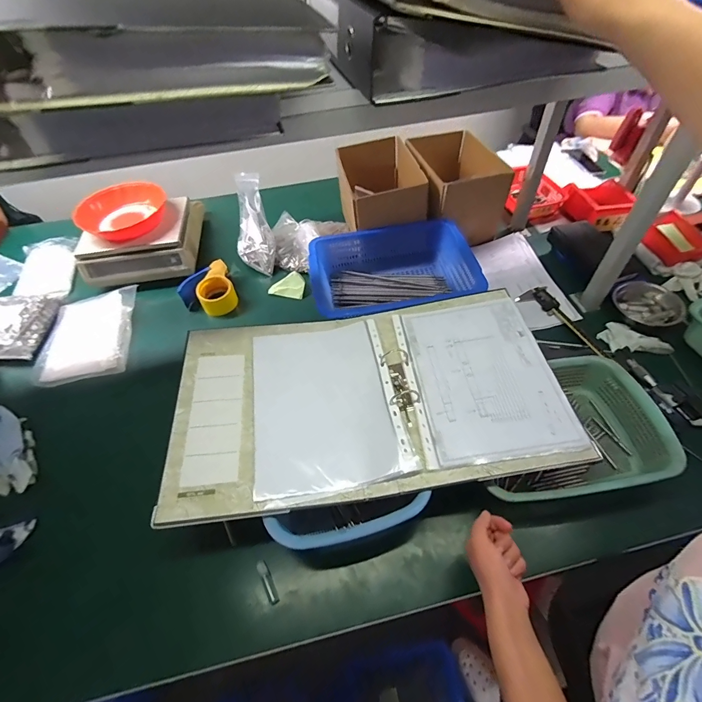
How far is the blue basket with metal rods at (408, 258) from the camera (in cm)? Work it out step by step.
Edges: (310, 284), (476, 258)
Real span ≈ 39.4 cm
Span in the image = √((476 − 310)² + (284 − 258)²) = 168 px
Focal length ≈ 370 px
Depth = focal length × real span / span in the image = 370 × 39.4 / 168 = 86.8 cm
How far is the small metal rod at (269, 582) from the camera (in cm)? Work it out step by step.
Edges: (259, 561), (276, 604)
Real span ≈ 6.7 cm
Span in the image = √((276 − 259)² + (604 − 561)²) = 46 px
Depth = focal length × real span / span in the image = 370 × 6.7 / 46 = 53.9 cm
